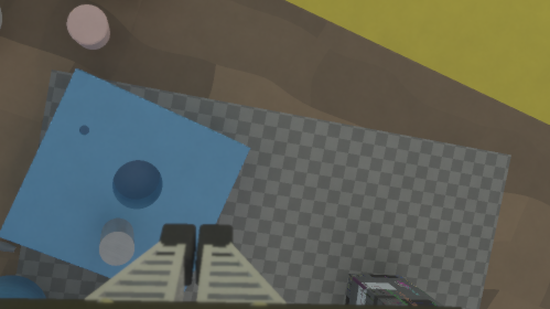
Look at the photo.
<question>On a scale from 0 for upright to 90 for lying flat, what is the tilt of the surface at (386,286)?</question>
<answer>~0 degrees</answer>
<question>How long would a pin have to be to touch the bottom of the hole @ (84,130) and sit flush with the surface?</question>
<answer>~0.2 inches</answer>
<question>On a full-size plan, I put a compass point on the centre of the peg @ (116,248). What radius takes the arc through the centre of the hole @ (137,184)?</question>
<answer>~1.5 inches</answer>
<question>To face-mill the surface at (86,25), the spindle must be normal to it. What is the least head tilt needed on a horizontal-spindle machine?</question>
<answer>~90 degrees</answer>
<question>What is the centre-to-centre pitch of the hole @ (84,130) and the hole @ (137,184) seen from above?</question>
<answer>~2.1 inches</answer>
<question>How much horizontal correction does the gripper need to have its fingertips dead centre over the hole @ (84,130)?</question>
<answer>~2.0 inches</answer>
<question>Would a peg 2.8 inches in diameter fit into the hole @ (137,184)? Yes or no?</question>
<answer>No</answer>
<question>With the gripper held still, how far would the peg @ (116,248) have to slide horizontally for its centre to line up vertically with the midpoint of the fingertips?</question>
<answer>~2.6 inches</answer>
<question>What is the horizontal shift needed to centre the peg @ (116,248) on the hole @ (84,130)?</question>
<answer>~3.1 inches</answer>
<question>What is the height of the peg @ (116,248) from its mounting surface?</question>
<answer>~1.3 inches</answer>
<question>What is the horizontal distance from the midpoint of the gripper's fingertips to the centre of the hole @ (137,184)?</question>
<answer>~1.1 inches</answer>
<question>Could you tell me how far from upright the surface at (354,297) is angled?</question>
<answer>~0 degrees</answer>
